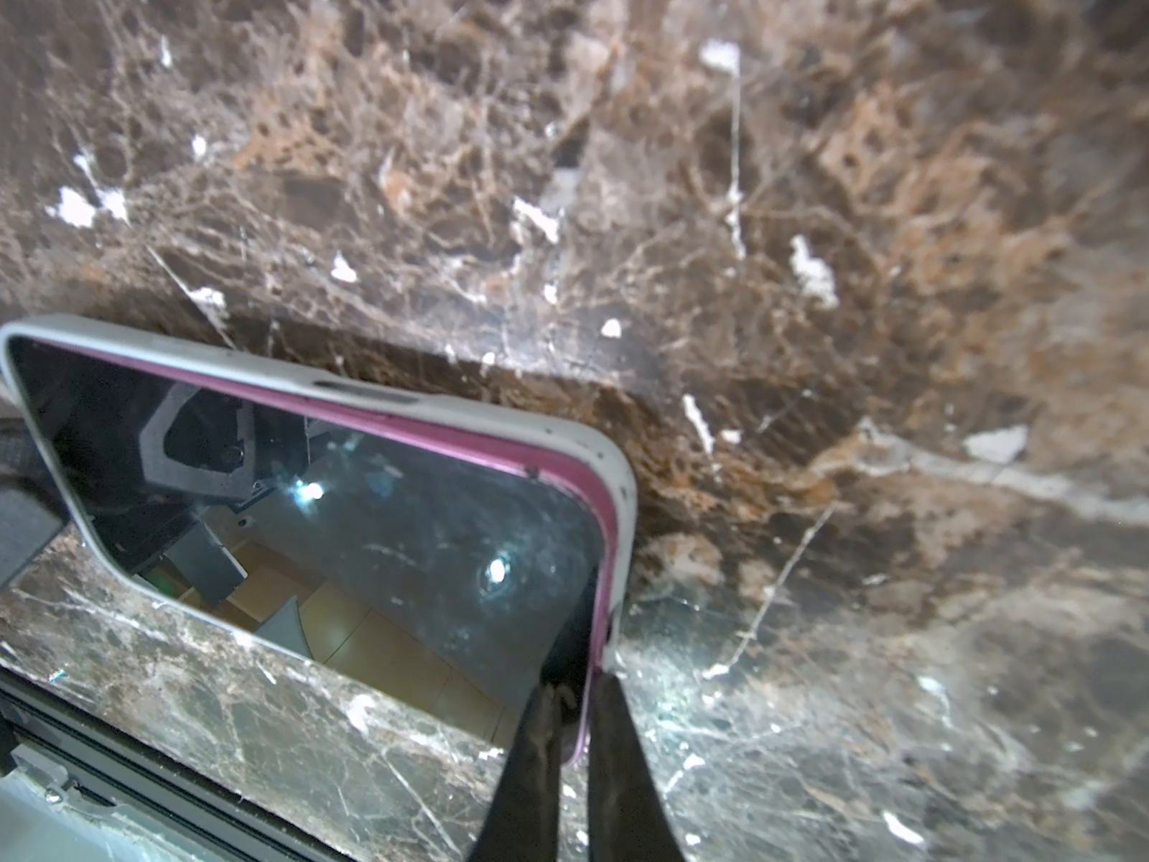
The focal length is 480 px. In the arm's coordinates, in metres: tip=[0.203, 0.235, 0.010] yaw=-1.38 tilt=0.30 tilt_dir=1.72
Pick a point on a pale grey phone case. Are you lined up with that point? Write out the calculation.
Pale grey phone case: pixel (482, 422)
Where the gripper would land: (589, 637)
Offset right in the image ≈ -0.018 m
Offset up in the image ≈ 0.051 m
Image right, in the arm's axes = (cos(yaw), sin(yaw)) = (cos(-1.38), sin(-1.38)) = (0.190, -0.982)
Image up, in the arm's axes = (-sin(yaw), cos(yaw)) = (0.982, 0.190)
Move = offset right × image right + offset up × image up = -0.018 × (0.190, -0.982) + 0.051 × (0.982, 0.190) = (0.047, 0.027) m
New position = tip + move = (0.203, 0.235) + (0.047, 0.027) = (0.250, 0.262) m
Distance to move = √(0.047² + 0.027²) = 0.054 m
Lined up (within 0.02 m)? 0.054 ≥ 0.02, so no
